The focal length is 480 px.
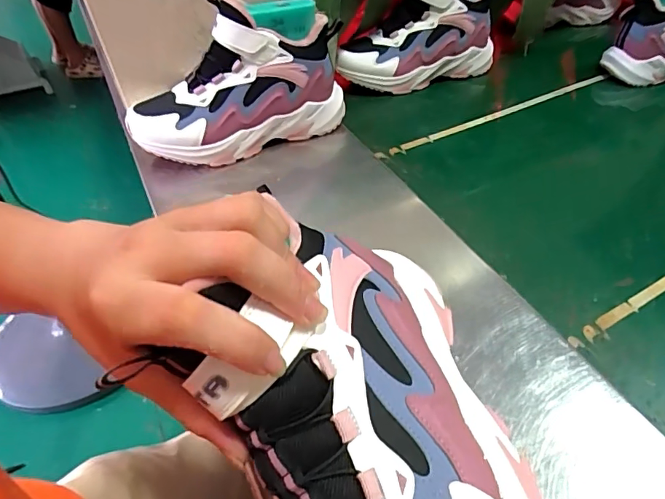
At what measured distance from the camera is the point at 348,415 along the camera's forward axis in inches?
8.02

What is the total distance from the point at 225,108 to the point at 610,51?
0.58m

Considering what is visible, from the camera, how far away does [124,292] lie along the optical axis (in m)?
0.19

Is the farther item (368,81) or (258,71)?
(368,81)

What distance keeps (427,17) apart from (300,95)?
26.1 cm

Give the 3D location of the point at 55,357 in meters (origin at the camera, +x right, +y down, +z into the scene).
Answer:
(-0.685, 0.269, 1.263)

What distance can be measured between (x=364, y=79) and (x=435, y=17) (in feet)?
0.43

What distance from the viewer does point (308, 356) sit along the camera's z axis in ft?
0.68

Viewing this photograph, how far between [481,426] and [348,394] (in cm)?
6.7

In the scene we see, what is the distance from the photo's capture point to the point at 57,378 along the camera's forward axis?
4.106 ft

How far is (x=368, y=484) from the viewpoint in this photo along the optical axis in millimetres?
191

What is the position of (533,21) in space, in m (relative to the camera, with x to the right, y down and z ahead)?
(0.326, -0.369, 0.736)

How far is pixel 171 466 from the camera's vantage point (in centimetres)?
50.0

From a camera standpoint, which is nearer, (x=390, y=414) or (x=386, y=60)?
(x=390, y=414)

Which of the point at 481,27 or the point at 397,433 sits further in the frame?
the point at 481,27

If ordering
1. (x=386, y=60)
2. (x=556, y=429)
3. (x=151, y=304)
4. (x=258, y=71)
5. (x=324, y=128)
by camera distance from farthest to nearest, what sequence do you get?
(x=386, y=60), (x=324, y=128), (x=258, y=71), (x=556, y=429), (x=151, y=304)

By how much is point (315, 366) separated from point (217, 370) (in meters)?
0.04

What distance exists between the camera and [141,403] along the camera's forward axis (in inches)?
47.56

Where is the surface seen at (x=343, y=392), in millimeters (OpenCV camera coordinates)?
(5, 62, 209)

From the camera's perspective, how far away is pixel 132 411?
119.6 centimetres

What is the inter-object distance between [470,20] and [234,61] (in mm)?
372

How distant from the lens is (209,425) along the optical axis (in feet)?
0.70

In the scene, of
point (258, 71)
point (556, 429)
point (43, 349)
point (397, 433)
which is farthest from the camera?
point (43, 349)
